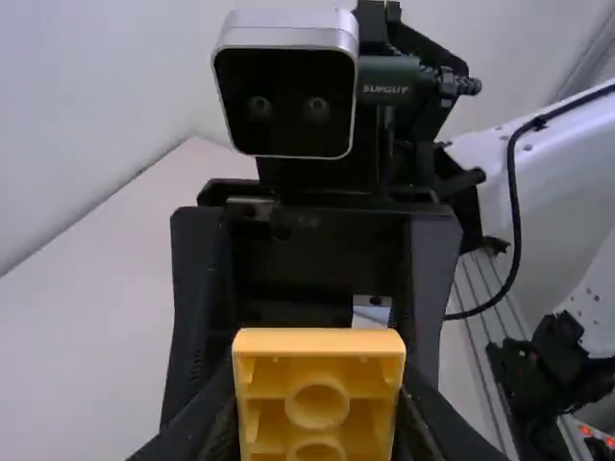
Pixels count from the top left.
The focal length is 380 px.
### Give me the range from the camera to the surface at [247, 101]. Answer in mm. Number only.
114

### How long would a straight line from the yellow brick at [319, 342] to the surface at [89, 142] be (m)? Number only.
0.640

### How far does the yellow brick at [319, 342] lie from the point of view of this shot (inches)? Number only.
2.7

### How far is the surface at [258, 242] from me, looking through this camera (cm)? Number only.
15.1

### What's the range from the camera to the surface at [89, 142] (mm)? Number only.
578

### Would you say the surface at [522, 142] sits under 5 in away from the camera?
no

